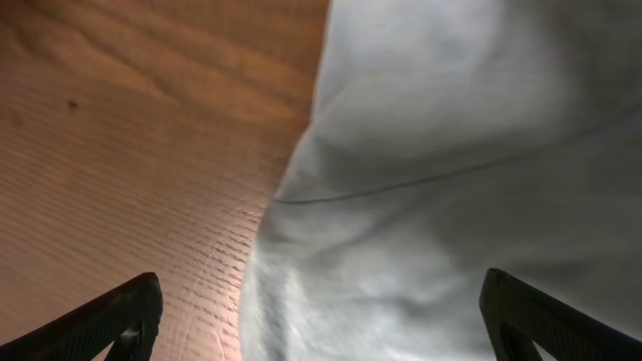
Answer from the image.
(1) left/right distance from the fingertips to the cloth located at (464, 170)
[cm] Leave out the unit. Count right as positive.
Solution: 5.6
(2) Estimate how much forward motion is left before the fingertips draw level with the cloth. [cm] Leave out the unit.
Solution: 4.2
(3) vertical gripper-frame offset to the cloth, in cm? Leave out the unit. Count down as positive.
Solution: -2.3
